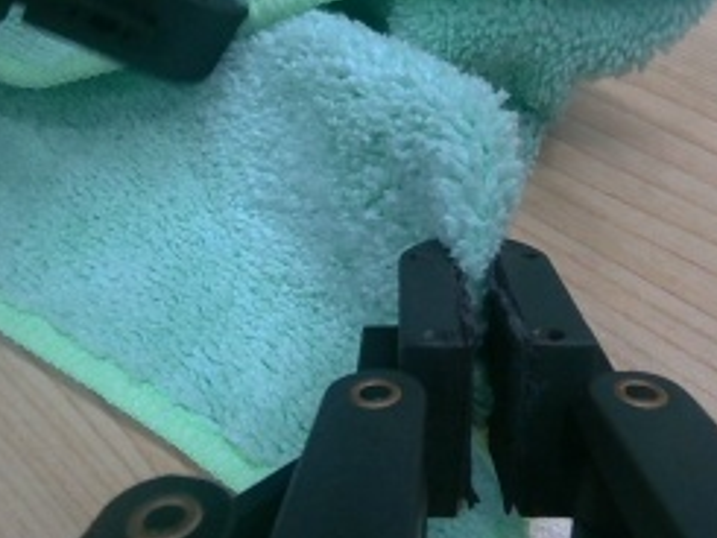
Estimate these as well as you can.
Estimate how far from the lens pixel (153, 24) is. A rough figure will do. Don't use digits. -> Twelve centimetres.
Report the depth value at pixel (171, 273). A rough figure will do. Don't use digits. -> Thirteen centimetres.
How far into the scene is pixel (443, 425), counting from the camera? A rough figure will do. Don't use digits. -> Seven centimetres.
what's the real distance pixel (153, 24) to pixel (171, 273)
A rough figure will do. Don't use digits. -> Five centimetres.
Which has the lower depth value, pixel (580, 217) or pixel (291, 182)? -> Pixel (291, 182).
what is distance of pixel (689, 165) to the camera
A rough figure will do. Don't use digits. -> Fifteen centimetres.
